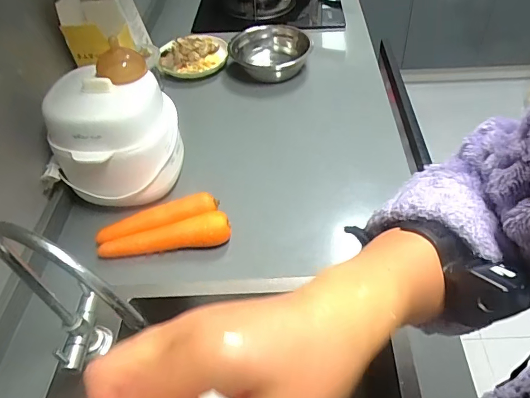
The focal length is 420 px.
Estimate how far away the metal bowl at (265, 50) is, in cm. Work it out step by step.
Opposite edges: (227, 51), (310, 51)
Actual size ≈ 20.2 cm
Size in pixels = 310 - 227 = 83 px
Depth = focal length · actual size / size in pixels = 420 · 20.2 / 83 = 102.2 cm
